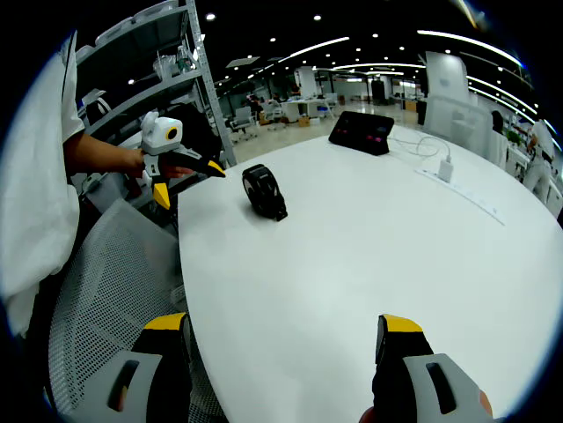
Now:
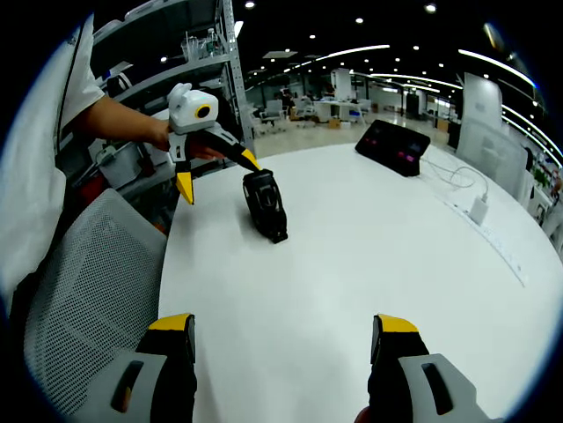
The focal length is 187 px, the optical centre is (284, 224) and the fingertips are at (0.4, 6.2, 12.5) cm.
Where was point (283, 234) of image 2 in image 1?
[284, 212]
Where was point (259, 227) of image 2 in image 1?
[262, 211]
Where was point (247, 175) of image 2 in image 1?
[246, 170]
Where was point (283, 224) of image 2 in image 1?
[282, 205]
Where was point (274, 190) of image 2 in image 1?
[271, 178]
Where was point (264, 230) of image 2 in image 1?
[266, 213]
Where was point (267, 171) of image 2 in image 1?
[261, 165]
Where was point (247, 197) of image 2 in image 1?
[248, 189]
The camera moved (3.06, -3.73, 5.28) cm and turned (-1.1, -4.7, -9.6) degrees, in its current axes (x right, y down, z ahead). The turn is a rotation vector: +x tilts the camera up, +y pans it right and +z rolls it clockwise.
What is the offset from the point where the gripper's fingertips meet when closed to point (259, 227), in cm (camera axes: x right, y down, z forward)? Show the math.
Match in image 1: (262, 211)
Lens distortion: small
Corrected for the turn = (262, 211) rotated by (1.1, 4.7, 9.6) degrees = (280, 205)
Disparity in y = 205 - 227 = -22 px
Pixels from centre = 205 - 224 = -19 px
Depth = (focal length * move down - pixels from centre * move ahead) / disparity = (187 * (-3.73) - (-19) * 5.28) / (-22) = (-697.51 - (-100.32)) / (-22) = -597.19 / (-22) = 27.1 cm
Right of the camera = (x - centre x) * depth / focal length = (259 - 284) * 27.1 / 187 = -3.6 cm
Down from the camera = (y - centre y) * depth / focal length = (227 - 224) * 27.1 / 187 = 0.4 cm
Offset = (right, down, depth) - fingertips = (-3.6, 0.4, 27.1) - (0.4, 6.2, 12.5) = (-4.0, -5.8, 14.6) cm
Between the fingers? no
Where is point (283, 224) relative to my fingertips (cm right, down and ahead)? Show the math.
Match in image 1: (282, 205)
Lens distortion: small
Corrected for the turn = (282, 205) rotated by (1.1, 4.7, 9.6) degrees = (301, 203)
Disparity in y = 203 - 224 = -21 px
Pixels from centre = 203 - 224 = -21 px
Depth = (focal length * move down - pixels from centre * move ahead) / disparity = (187 * (-3.73) - (-21) * 5.28) / (-21) = (-697.51 - (-110.88)) / (-21) = -586.63 / (-21) = 27.9 cm
Right of the camera = (x - centre x) * depth / focal length = (283 - 284) * 27.9 / 187 = -0.1 cm
Down from the camera = (y - centre y) * depth / focal length = (224 - 224) * 27.9 / 187 = 0.0 cm
Offset = (right, down, depth) - fingertips = (-0.1, 0.0, 27.9) - (0.4, 6.2, 12.5) = (-0.5, -6.2, 15.4) cm
Between the fingers? no
